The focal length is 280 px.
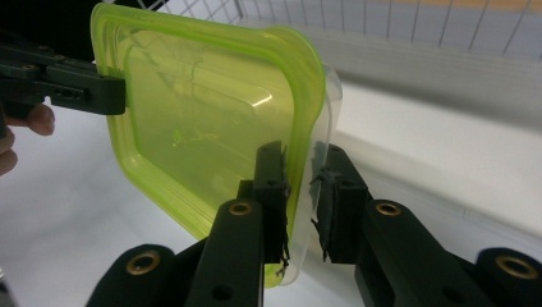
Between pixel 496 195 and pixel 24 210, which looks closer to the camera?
pixel 496 195

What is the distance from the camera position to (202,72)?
5.64 inches

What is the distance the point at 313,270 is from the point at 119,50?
0.632ft

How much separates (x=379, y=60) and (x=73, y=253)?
355 millimetres

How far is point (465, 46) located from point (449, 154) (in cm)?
12.2

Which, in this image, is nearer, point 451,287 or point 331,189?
point 451,287

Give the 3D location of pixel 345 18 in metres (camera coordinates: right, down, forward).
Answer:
(0.087, -0.156, 0.321)

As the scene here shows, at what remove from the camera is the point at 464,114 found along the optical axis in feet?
0.740

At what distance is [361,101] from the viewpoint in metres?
0.260

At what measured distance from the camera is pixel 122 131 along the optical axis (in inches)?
7.39

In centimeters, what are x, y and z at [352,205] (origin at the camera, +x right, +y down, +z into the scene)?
(2.2, 1.4, 7.6)

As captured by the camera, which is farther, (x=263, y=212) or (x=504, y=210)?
(x=504, y=210)

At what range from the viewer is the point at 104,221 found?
0.274m

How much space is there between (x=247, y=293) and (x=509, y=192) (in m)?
0.214

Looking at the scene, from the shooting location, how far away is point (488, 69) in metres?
0.244

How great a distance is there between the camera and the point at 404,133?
0.754 feet

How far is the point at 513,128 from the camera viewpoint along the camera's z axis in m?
0.209

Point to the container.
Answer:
(205, 122)
